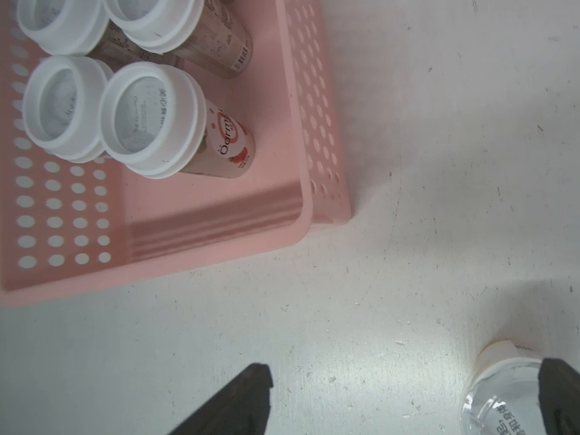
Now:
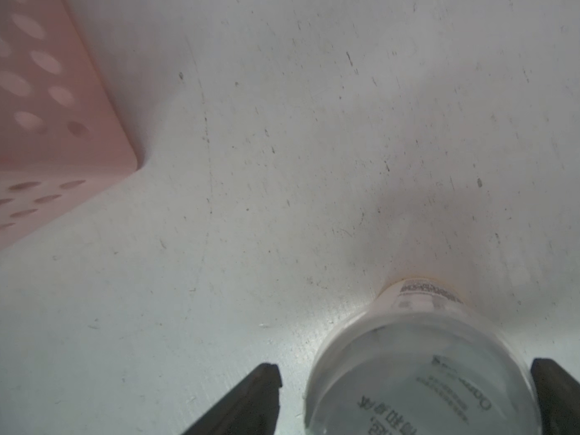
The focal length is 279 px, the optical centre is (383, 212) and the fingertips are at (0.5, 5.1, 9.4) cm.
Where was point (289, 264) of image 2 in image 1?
[427, 306]
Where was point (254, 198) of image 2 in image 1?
[415, 257]
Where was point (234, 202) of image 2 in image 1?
[401, 256]
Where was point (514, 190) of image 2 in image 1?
out of view
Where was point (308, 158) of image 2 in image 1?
[457, 242]
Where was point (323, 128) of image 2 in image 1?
[472, 227]
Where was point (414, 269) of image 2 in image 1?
[514, 333]
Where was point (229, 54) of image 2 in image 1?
[423, 169]
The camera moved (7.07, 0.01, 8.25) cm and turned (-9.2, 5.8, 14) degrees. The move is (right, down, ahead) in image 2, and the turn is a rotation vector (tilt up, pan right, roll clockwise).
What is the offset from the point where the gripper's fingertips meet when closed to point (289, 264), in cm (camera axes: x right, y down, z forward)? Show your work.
Match in image 1: (427, 306)
Lens distortion: small
Corrected for the turn = (427, 306) rotated by (9.2, -5.8, -14) degrees = (413, 249)
Parallax in x = 413 - 289 = 124 px
Pixels from centre = 413 - 383 = 30 px
Depth = (focal length * move right - pixels from centre * move ahead) / parallax = (279 * 7.07 - 30 * 8.25) / 124 = (1972.53 - 247.5) / 124 = 1725.03 / 124 = 13.9 cm
Right of the camera ≈ -4.7 cm
Down from the camera ≈ 2.4 cm
From the fingertips = (right, down, depth) - fingertips = (-4.7, 2.4, 13.9) - (0.5, 5.1, 9.4) = (-5.2, -2.7, 4.5) cm
Between the fingers? no
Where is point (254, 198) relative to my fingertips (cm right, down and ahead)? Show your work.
Match in image 1: (415, 257)
Lens distortion: small
Corrected for the turn = (415, 257) rotated by (9.2, -5.8, -14) degrees = (391, 207)
Parallax in x = 391 - 254 = 137 px
Pixels from centre = 391 - 383 = 8 px
Depth = (focal length * move right - pixels from centre * move ahead) / parallax = (279 * 7.07 - 8 * 8.25) / 137 = (1972.53 - 66) / 137 = 1906.53 / 137 = 13.9 cm
Right of the camera = (x - centre x) * depth / focal length = (254 - 383) * 13.9 / 279 = -6.4 cm
Down from the camera = (y - centre y) * depth / focal length = (198 - 212) * 13.9 / 279 = -0.7 cm
From the fingertips = (right, down, depth) - fingertips = (-6.4, -0.7, 13.9) - (0.5, 5.1, 9.4) = (-6.9, -5.8, 4.5) cm
Between the fingers? no
